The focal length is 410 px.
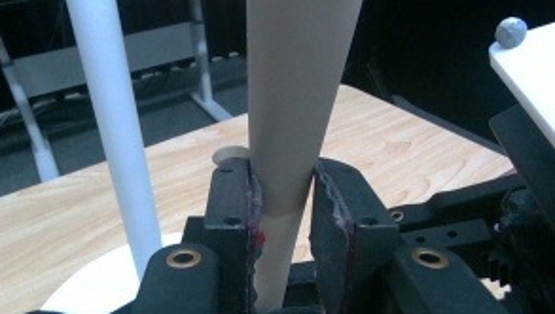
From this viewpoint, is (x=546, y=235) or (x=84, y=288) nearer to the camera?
(x=546, y=235)

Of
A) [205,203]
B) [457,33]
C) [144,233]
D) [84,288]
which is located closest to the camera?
[144,233]

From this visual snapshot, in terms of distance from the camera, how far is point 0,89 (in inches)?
70.18

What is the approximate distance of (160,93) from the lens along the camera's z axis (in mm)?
2058

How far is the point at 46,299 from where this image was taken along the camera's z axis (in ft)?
1.040

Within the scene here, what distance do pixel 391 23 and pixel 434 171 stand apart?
52.96 inches

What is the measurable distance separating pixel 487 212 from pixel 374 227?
0.330 feet

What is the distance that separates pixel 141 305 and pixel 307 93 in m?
0.047

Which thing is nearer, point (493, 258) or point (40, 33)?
point (493, 258)

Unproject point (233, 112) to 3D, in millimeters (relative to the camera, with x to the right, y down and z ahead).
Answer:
(-207, -205, 1928)

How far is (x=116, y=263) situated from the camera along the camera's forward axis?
336 millimetres

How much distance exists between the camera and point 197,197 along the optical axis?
16.85 inches

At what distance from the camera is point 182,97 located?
2.012 m

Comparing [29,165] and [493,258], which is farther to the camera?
[29,165]

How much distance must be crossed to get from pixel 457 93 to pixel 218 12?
4.436 feet

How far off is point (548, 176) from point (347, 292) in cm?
8.3

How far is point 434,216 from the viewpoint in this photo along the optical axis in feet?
0.513

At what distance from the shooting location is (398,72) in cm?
172.2

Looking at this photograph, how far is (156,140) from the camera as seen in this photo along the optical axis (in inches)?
65.94

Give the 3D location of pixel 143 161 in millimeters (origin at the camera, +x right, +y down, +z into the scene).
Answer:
(-67, 2, 200)

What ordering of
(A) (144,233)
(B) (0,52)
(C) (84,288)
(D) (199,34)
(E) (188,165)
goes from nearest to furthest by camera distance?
1. (A) (144,233)
2. (C) (84,288)
3. (E) (188,165)
4. (B) (0,52)
5. (D) (199,34)

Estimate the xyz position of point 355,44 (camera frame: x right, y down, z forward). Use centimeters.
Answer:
(27.9, -40.9, 155.6)

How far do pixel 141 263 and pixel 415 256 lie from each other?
0.638ft
